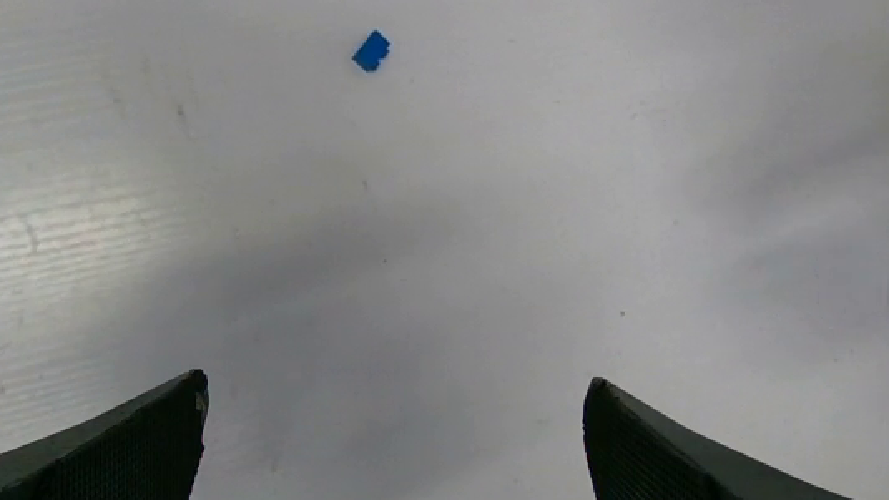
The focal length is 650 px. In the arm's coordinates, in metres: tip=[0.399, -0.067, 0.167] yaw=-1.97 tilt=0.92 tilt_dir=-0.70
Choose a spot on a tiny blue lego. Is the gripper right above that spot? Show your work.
Tiny blue lego: pixel (374, 49)
Spot straight below the gripper: (282, 340)
Offset right in the picture ≈ 0.039 m
Offset up in the picture ≈ 0.134 m
Picture right, in the arm's axes = (cos(yaw), sin(yaw)) = (cos(-1.97), sin(-1.97)) = (-0.389, -0.921)
Picture up, in the arm's axes = (-sin(yaw), cos(yaw)) = (0.921, -0.389)
Move = offset right × picture right + offset up × picture up = 0.039 × (-0.389, -0.921) + 0.134 × (0.921, -0.389) = (0.108, -0.088) m
Goal = tip + move = (0.399, -0.067) + (0.108, -0.088) = (0.507, -0.155) m
Length of the move = √(0.108² + (-0.088)²) = 0.139 m
Lined up (within 0.02 m)? 0.139 ≥ 0.02, so no
